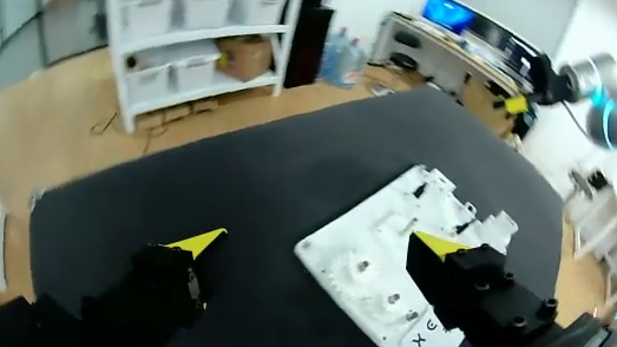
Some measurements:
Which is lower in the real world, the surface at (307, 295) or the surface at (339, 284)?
the surface at (307, 295)
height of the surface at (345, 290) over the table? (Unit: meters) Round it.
0.02 m
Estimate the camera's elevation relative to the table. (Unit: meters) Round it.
0.28 m
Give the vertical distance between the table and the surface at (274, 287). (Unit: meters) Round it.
0.00 m
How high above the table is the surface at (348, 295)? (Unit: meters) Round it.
0.02 m
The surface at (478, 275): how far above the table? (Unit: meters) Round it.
0.22 m
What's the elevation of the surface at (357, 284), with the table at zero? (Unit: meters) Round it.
0.03 m
